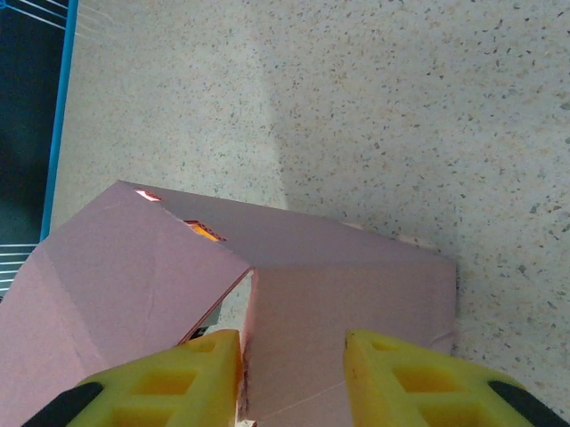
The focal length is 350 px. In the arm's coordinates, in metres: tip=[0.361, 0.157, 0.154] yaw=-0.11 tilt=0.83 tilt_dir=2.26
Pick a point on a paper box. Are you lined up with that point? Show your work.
Paper box: pixel (347, 282)
Where the gripper would land if lowered vertically: (367, 318)
Error right in the image ~ -0.002 m
Error up in the image ~ 0.014 m
Image right, in the arm's axes = (cos(yaw), sin(yaw)) = (cos(-0.11), sin(-0.11)) = (0.994, -0.110)
Image up, in the arm's axes = (-sin(yaw), cos(yaw)) = (0.110, 0.994)
Move = error right * image right + error up * image up = -0.002 * (0.994, -0.110) + 0.014 * (0.110, 0.994) = (0.000, 0.014) m
Goal = tip + move = (0.361, 0.157) + (0.000, 0.014) = (0.361, 0.171) m
Distance to move = sqrt(0.000**2 + 0.014**2) = 0.014 m
Lined up (within 0.02 m)? 0.014 < 0.02, so yes
